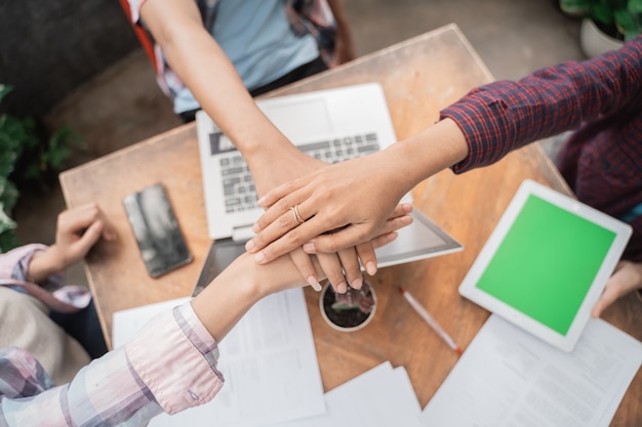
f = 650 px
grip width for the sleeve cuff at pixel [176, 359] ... 4.4 inches
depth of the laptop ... 42.1 inches
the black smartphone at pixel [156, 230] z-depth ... 41.2 inches
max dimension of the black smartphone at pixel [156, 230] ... 5.4 inches
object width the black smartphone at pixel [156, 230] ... 2.8 inches
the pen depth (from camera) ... 38.9 inches
